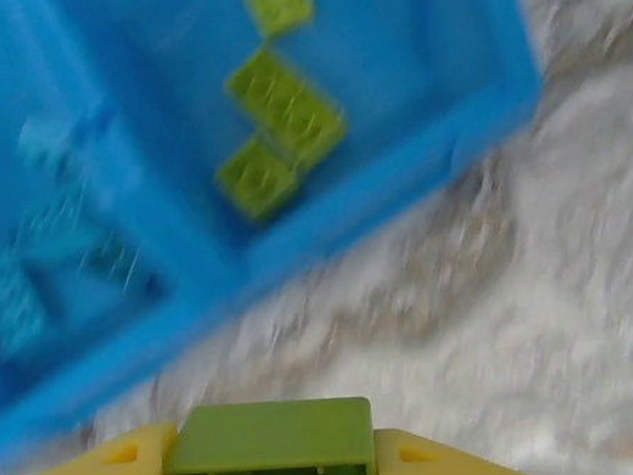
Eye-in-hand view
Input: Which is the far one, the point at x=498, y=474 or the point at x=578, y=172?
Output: the point at x=578, y=172
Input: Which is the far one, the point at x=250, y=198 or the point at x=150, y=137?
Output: the point at x=250, y=198
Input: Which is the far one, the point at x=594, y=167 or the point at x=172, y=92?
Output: the point at x=172, y=92
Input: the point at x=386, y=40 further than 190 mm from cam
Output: yes
